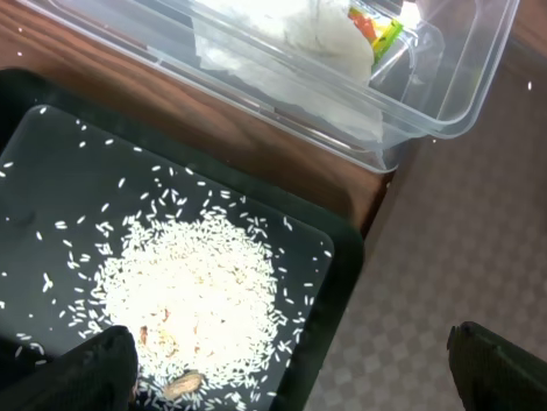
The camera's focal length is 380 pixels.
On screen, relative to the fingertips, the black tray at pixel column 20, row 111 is higher.
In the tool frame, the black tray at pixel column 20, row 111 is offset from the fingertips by 19.0 centimetres left, 1.9 centimetres up and 19.7 centimetres forward.
